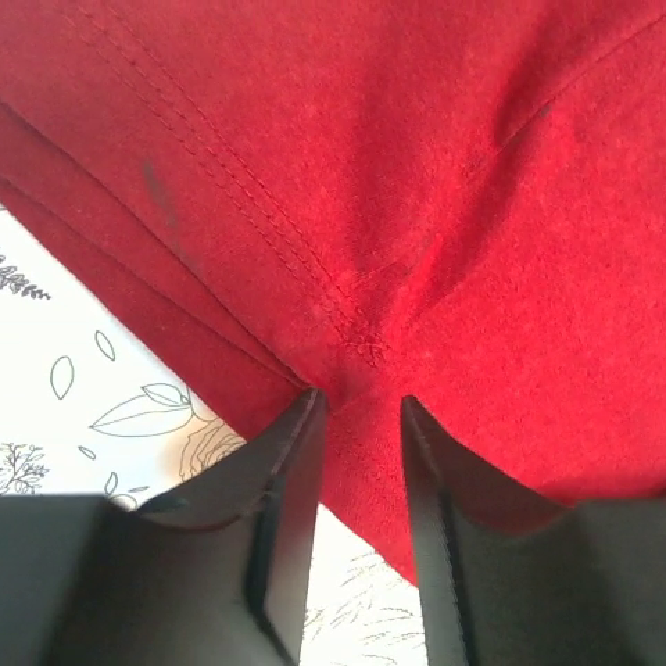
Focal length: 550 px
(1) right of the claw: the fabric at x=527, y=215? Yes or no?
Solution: yes
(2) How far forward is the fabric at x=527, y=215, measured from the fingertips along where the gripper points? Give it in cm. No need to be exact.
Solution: about 4 centimetres
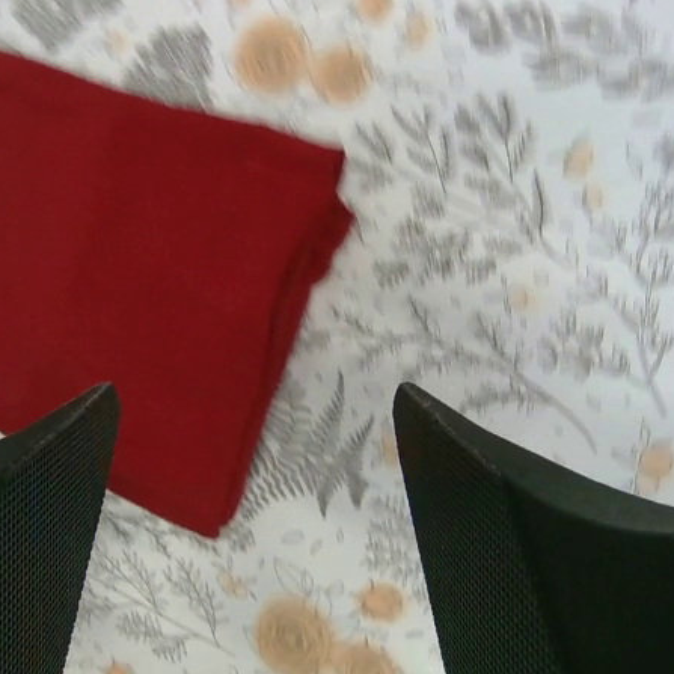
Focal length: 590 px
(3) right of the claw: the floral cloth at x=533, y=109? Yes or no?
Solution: yes
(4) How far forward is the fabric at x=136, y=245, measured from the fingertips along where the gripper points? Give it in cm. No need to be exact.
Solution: about 16 centimetres
